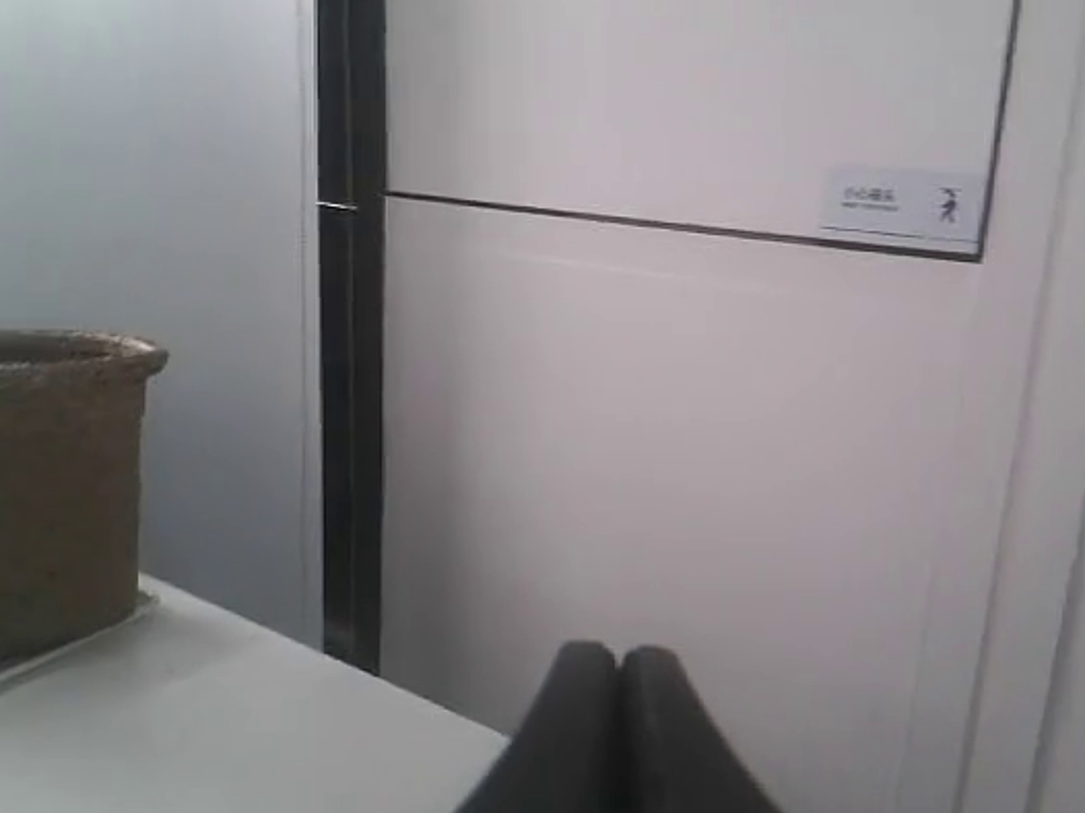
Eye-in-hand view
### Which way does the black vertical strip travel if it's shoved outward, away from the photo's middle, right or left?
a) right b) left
b

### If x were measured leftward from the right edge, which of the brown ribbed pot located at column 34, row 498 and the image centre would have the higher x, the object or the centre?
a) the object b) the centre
a

